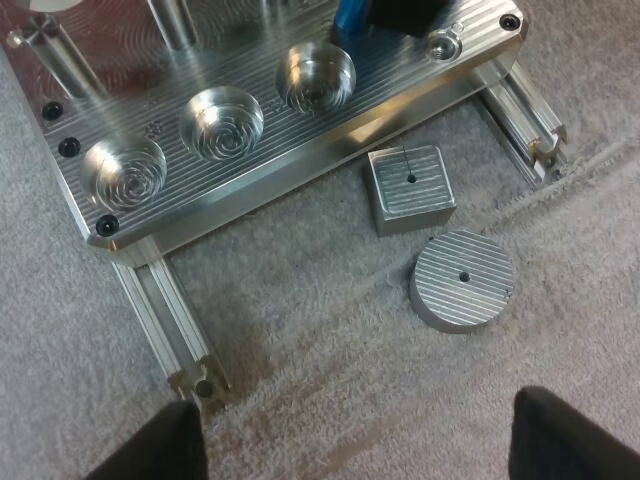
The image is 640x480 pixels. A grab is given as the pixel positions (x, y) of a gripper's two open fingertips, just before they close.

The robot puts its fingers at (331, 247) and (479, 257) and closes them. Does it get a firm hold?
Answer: No

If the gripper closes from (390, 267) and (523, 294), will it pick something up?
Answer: Yes

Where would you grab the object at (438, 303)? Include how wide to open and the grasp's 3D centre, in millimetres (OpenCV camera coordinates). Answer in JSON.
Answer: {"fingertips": [[372, 303], [536, 270]], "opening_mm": 89, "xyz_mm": [65, 19, 324]}

